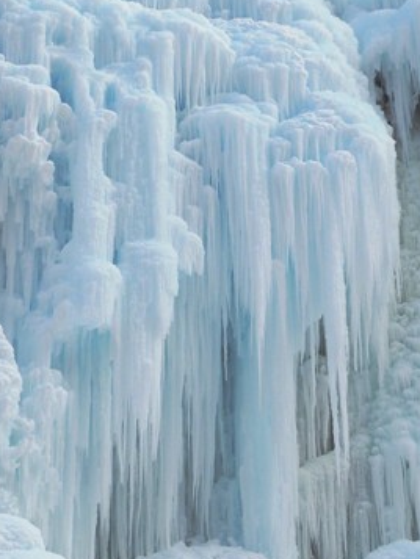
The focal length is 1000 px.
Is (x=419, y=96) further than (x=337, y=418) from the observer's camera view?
Yes

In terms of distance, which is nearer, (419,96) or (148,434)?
(148,434)

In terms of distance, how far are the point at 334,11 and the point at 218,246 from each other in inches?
137

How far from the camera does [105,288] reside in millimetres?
6228

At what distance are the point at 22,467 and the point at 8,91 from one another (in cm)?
241

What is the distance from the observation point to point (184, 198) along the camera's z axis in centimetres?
698

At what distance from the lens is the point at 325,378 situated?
7.51 meters

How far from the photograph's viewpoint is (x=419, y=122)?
27.9ft

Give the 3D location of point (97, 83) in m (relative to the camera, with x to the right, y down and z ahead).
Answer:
(-0.80, -1.39, 7.06)

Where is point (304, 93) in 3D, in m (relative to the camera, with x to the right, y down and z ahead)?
(0.73, -1.44, 7.65)

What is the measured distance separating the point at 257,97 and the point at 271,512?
302 centimetres

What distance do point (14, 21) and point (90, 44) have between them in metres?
0.57

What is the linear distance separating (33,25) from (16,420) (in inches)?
110

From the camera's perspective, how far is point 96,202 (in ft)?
21.5

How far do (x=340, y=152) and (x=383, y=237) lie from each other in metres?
0.73

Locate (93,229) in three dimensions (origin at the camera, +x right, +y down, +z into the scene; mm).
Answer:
(-740, -326, 6470)

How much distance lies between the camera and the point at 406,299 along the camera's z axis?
807cm

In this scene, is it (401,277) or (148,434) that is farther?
(401,277)

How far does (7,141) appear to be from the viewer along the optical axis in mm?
6556

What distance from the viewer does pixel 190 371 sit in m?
6.94

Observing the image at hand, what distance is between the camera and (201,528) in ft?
23.0
